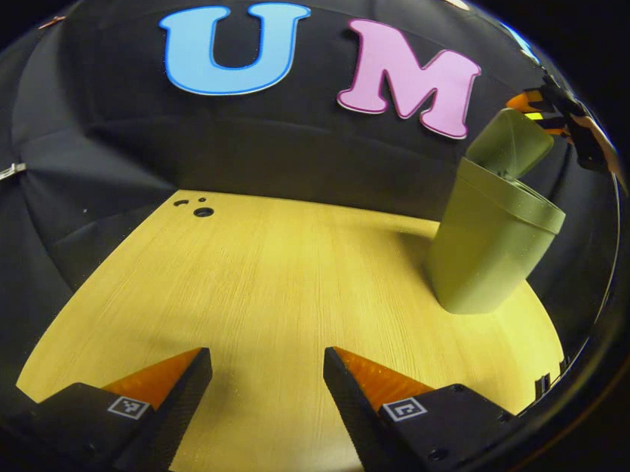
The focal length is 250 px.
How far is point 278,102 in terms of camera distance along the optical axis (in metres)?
0.467

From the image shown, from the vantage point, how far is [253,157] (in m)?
0.573

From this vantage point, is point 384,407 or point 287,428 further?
point 287,428

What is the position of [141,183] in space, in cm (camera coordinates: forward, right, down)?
(56.7, -50.4, -18.9)

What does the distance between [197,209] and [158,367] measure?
1.912 feet

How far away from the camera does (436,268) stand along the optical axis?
46.4 cm

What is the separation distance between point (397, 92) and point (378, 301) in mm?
512

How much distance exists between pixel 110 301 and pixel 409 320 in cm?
51.8

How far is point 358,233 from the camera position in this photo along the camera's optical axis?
0.632 metres

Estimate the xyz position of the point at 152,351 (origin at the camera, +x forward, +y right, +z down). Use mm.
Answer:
(232, -208, 178)

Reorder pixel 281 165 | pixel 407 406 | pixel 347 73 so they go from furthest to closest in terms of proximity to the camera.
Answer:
pixel 281 165, pixel 347 73, pixel 407 406

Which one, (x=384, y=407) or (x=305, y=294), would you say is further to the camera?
(x=305, y=294)

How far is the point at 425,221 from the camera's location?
2.617ft

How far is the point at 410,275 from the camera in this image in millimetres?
503

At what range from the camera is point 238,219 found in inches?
23.28

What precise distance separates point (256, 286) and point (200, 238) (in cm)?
20.1

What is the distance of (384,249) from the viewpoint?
580 mm
